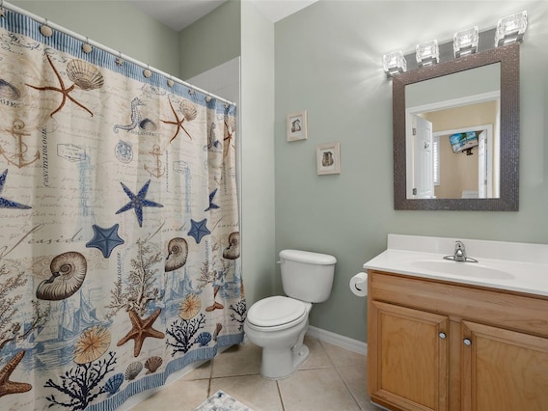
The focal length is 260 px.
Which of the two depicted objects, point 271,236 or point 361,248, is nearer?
point 361,248

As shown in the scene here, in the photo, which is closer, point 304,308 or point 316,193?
point 304,308

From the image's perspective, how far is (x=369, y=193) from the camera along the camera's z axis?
1858mm

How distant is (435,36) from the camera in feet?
5.35

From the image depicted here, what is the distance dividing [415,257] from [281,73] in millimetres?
1790

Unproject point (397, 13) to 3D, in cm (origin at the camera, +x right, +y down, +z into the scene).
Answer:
(83, -128, 175)

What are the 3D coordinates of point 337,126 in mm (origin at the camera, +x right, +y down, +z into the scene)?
(480, -598, 1982)

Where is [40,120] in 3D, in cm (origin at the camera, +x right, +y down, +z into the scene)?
(-97, -35, 106)

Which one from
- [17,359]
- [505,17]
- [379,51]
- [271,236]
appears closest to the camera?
[17,359]

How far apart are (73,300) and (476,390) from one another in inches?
70.3

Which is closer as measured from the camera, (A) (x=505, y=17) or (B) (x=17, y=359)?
(B) (x=17, y=359)

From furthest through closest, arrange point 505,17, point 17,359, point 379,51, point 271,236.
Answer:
point 271,236 > point 379,51 > point 505,17 > point 17,359

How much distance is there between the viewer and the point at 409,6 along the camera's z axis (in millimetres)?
1706

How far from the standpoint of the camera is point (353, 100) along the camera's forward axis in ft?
6.25

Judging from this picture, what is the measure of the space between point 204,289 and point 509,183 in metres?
1.90

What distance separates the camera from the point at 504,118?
1.43 m

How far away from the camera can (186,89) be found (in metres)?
1.63

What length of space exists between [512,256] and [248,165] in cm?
173

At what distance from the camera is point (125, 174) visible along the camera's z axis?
133cm

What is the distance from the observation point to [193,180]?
65.9 inches

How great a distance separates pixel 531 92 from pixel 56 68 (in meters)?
2.29

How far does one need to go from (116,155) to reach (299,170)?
1.33 metres

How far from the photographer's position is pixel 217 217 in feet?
6.06
